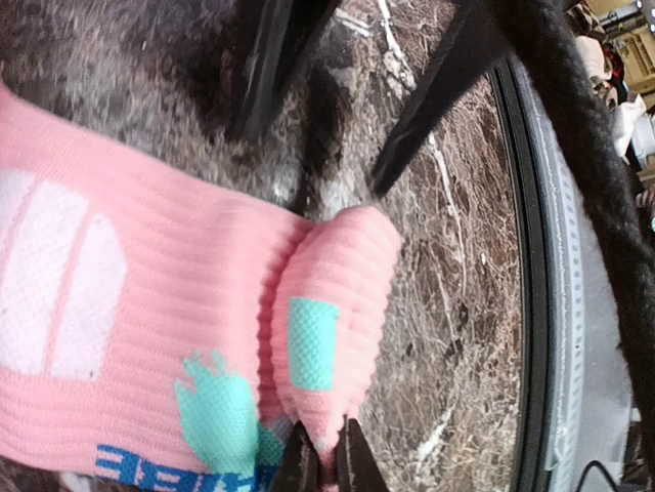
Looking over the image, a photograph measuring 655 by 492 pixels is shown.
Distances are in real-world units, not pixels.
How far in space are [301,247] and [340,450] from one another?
0.177ft

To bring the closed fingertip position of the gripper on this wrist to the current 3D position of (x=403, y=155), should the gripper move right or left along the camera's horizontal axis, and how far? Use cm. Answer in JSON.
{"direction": "right", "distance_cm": 2.2}

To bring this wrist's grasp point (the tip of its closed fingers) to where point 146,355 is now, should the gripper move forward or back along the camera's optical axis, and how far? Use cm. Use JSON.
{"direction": "back", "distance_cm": 1.9}

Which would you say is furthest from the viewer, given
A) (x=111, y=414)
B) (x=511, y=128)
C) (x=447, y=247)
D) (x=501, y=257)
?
(x=511, y=128)

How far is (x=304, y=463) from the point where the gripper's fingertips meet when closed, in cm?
2.5

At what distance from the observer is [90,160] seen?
71 millimetres

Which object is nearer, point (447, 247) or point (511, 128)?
point (447, 247)

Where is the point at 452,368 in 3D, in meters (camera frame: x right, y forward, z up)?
(0.058, 0.140, -0.053)

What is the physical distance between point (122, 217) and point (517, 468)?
0.802ft

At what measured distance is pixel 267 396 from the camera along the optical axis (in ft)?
0.276

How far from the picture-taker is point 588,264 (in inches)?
10.17

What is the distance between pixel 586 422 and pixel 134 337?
374 millimetres

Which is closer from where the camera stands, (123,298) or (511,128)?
(123,298)

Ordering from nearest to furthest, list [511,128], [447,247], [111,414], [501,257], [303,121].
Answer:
[111,414] < [303,121] < [447,247] < [501,257] < [511,128]

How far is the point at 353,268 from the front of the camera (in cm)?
9.0

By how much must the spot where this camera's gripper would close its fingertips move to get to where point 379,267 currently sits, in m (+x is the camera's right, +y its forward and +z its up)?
(0.014, 0.003, 0.049)

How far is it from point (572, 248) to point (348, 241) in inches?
9.66

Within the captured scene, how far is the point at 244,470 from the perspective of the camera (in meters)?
0.075

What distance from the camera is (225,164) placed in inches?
3.87

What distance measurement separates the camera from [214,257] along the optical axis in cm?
8.4

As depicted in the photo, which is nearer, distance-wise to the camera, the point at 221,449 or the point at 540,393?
the point at 221,449

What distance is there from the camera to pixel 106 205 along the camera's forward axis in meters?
0.073

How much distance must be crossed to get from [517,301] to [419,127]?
135mm

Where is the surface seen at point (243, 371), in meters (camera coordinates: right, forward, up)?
(-0.018, 0.081, -0.030)

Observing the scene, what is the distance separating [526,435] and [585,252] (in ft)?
0.586

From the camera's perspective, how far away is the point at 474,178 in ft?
0.548

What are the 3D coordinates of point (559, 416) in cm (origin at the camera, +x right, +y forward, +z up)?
(17.6, 19.5, -12.3)
